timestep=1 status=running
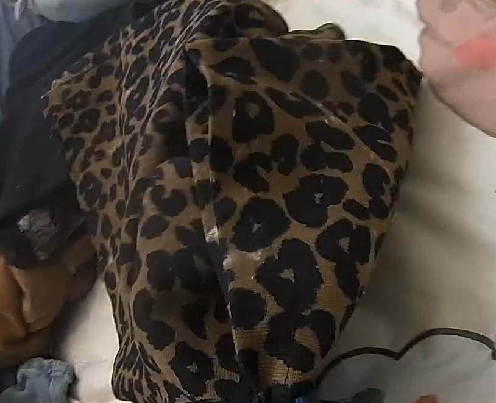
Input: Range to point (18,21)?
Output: Approx. 0.542 metres
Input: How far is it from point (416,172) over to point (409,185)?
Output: Approx. 0.010 metres
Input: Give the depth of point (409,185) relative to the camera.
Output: Approx. 0.280 metres
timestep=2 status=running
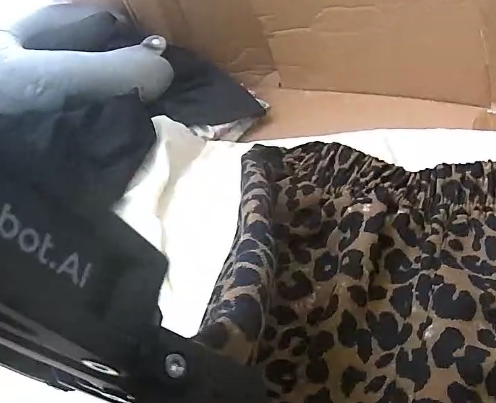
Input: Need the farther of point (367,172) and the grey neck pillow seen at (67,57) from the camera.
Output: The grey neck pillow seen at (67,57)
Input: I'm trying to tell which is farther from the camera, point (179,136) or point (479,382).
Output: Point (179,136)
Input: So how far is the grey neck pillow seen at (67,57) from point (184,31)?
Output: Approx. 0.204 metres
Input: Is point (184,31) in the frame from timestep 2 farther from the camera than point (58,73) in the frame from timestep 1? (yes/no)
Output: Yes
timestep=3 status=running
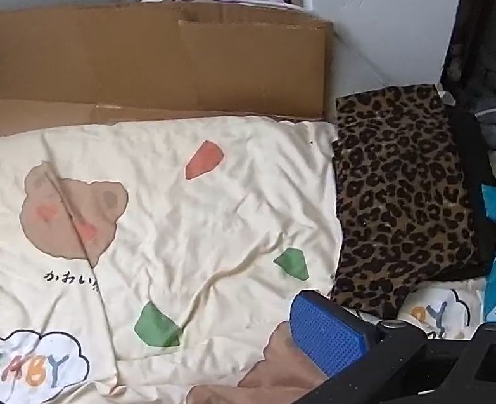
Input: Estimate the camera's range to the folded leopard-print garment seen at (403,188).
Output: Approx. 0.647 metres
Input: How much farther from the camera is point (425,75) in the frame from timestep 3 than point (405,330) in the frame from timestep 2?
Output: 0.479 metres
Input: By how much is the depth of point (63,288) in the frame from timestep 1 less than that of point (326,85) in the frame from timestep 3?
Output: 0.341 metres
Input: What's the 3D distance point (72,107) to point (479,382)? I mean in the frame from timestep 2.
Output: Approx. 0.481 metres
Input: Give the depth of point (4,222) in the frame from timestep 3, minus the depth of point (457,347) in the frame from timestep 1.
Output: 0.481 metres
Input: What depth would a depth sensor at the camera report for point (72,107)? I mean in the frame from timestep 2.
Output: Approx. 0.533 metres
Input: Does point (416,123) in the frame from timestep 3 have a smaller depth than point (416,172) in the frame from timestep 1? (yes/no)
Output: No
